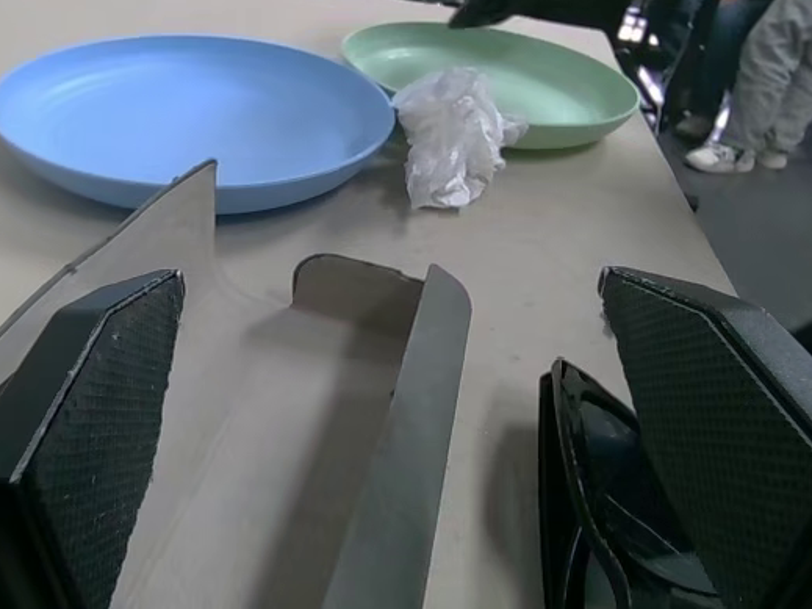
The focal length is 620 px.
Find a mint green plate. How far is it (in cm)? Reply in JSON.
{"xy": [574, 100], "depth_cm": 42.2}
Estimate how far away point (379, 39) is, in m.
0.45
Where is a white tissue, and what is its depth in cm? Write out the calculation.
Position in the image: (452, 122)
Edge pixels: (453, 69), (473, 199)
Size in pixels = sqrt((473 - 453)^2 + (199 - 69)^2) = 132 px
Actual size: about 6.3 cm
Distance = focal length * actual size / size in pixels = 620 * 6.3 / 132 = 29.6 cm
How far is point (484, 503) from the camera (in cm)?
16.4
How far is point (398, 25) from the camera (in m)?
0.46
